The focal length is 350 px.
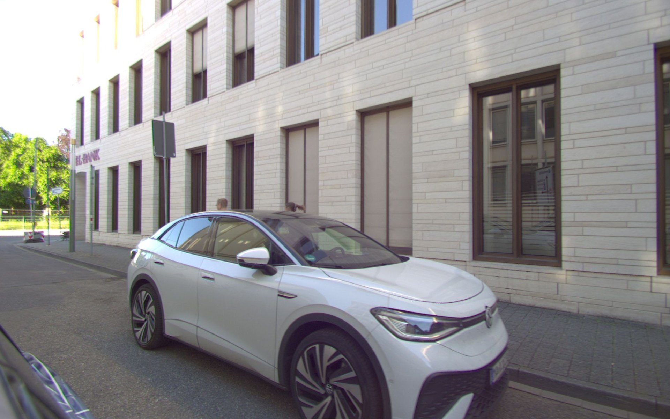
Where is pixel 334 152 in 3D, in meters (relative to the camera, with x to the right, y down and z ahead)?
(0.10, -1.23, 7.90)

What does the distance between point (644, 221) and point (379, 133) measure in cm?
452

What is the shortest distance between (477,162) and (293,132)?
471 cm

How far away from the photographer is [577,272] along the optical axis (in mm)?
5040

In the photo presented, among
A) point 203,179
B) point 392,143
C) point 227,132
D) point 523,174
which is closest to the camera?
point 523,174

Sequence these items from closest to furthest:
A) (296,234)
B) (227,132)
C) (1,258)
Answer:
1. (296,234)
2. (227,132)
3. (1,258)

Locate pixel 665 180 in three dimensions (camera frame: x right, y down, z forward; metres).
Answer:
(4.36, -0.35, 4.52)

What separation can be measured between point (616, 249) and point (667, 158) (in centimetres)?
129

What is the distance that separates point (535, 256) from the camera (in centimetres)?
565

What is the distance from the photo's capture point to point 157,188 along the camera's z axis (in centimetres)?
1364

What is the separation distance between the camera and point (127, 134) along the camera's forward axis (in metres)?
15.1

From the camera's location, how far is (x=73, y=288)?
7.54 metres

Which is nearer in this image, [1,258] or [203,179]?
[203,179]

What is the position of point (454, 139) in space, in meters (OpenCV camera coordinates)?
(2.20, -1.18, 6.17)

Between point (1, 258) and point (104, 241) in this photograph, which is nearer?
point (1, 258)

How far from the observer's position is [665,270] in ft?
14.6

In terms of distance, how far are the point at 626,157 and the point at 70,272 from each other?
1251 centimetres

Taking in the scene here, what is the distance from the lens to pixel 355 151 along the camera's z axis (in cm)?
753

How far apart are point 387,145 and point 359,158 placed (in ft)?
2.21

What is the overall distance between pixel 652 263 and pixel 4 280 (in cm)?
1253

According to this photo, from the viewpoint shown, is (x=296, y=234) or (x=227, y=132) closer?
(x=296, y=234)

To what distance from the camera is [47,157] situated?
38.7m

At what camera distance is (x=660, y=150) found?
4.50 metres
